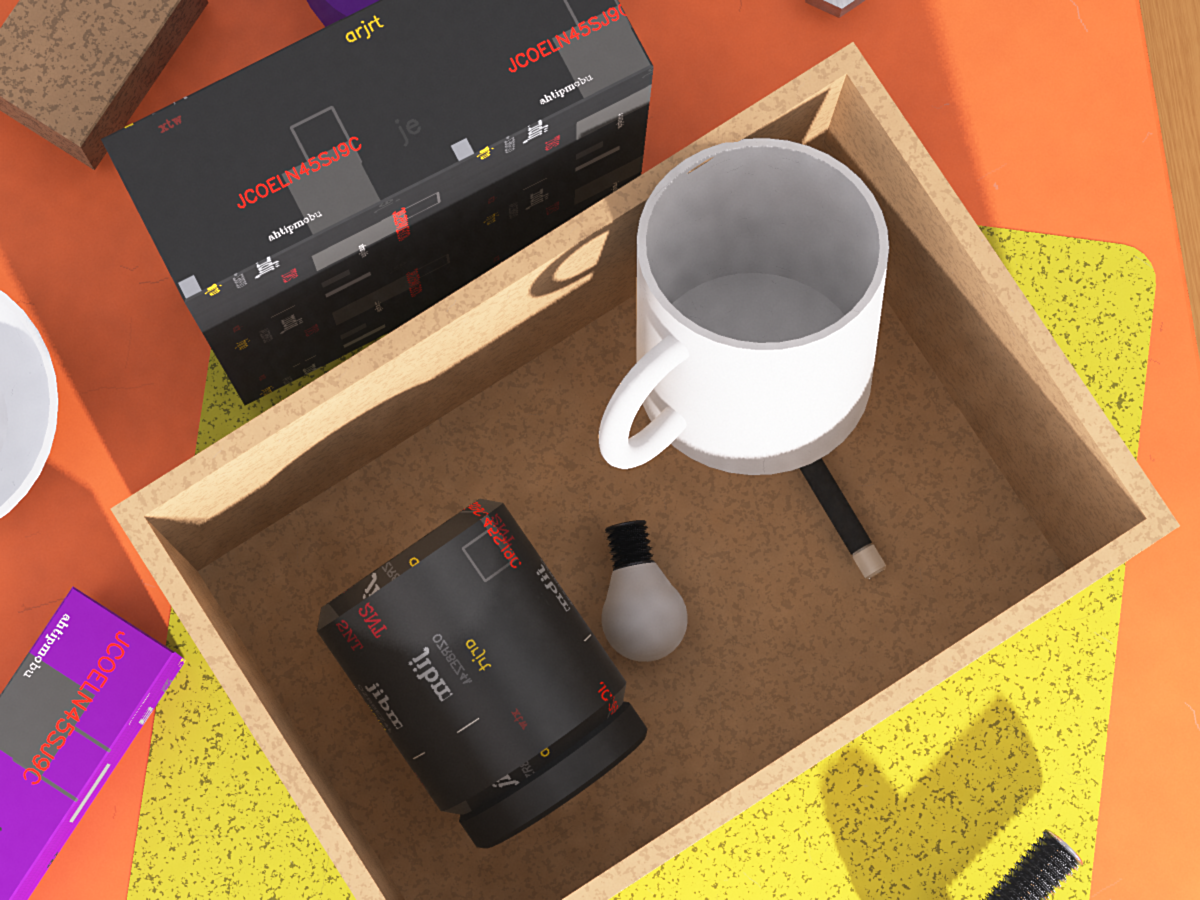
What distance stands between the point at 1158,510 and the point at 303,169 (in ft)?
1.013

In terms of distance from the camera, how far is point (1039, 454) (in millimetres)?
1187

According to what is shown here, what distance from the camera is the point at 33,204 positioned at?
4.199ft

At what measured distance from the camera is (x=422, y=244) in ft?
3.789

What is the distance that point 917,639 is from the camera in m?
1.256

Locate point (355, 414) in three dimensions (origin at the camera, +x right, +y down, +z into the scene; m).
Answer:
(-0.087, -0.013, 1.152)

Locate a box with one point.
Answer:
[381,169]

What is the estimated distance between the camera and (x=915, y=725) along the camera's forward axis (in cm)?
125.4

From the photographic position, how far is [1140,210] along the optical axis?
4.218ft

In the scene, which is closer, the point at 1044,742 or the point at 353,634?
the point at 353,634

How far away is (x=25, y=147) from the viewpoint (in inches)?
50.52

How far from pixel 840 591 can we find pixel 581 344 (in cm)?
14.0

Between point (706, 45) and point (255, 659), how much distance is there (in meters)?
0.302

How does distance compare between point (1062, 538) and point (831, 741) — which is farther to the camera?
point (1062, 538)

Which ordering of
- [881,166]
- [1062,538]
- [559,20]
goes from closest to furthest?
1. [559,20]
2. [881,166]
3. [1062,538]

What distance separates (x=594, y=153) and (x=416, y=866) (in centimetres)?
28.6

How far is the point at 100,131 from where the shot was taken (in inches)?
49.46

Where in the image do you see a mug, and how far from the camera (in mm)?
(756, 280), 1182 mm

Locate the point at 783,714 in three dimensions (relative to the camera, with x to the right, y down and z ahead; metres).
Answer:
(0.071, 0.102, 1.251)
